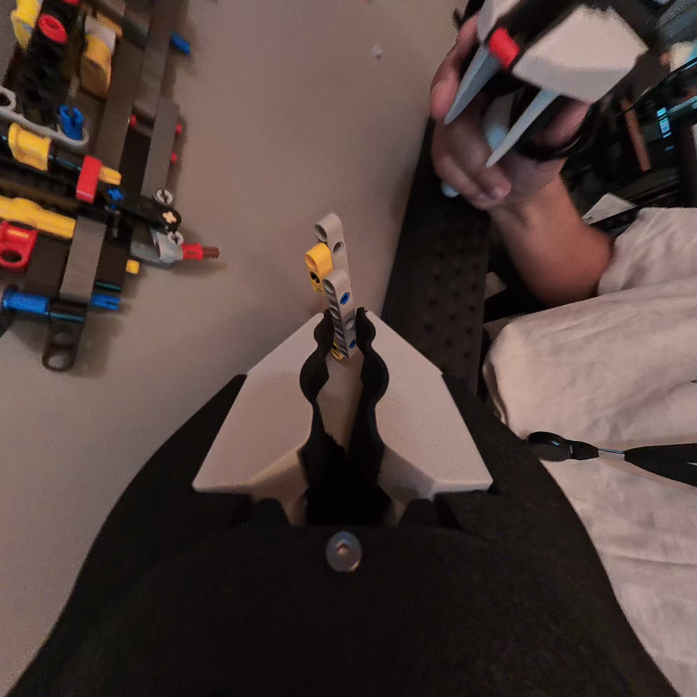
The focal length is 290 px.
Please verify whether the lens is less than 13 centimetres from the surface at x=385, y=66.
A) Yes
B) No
B
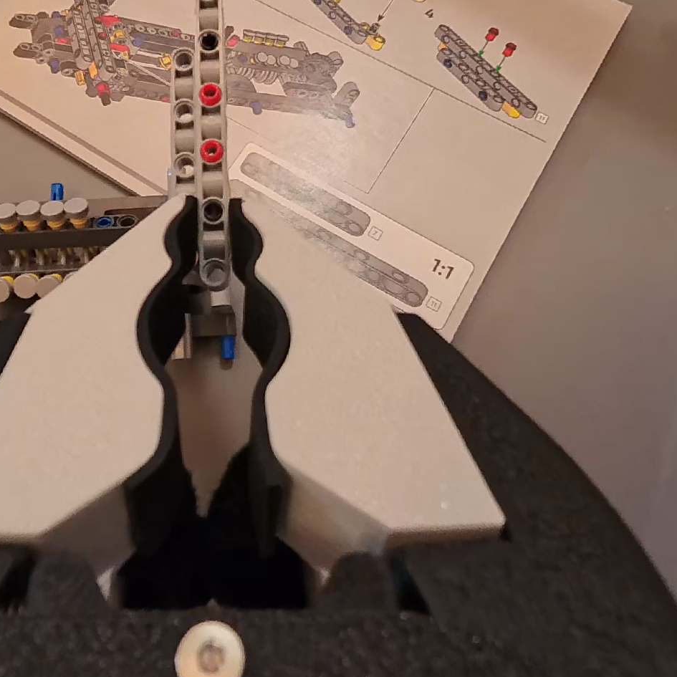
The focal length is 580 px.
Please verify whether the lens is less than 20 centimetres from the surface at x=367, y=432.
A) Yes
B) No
A
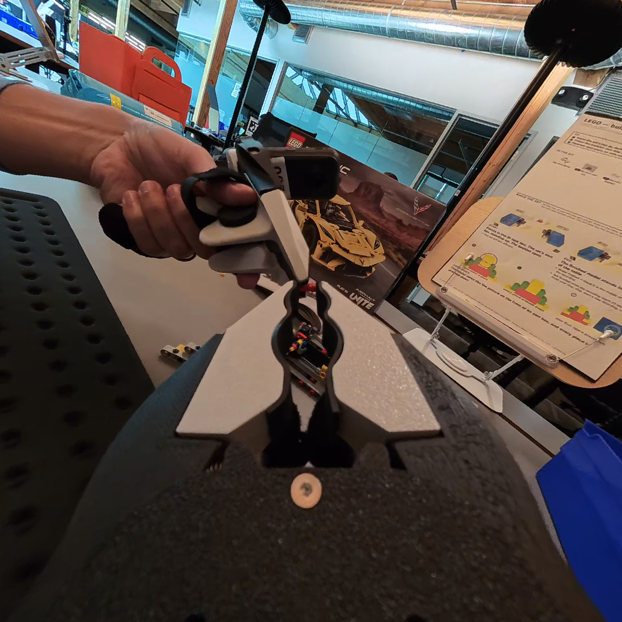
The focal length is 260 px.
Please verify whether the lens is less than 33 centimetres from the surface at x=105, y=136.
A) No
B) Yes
B
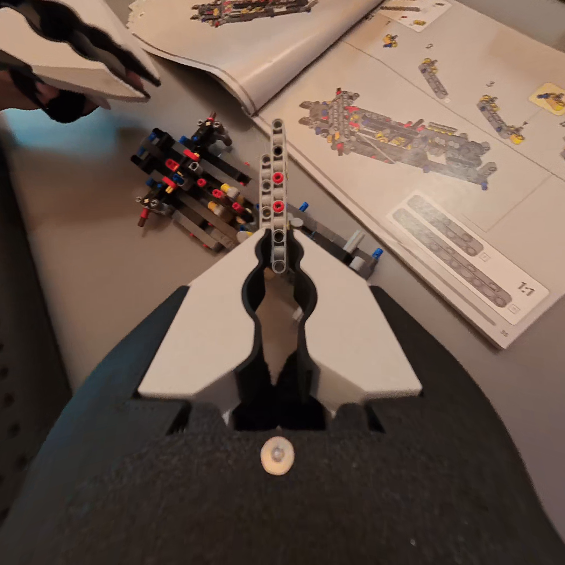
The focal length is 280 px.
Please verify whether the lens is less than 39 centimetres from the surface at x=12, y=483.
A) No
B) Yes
B
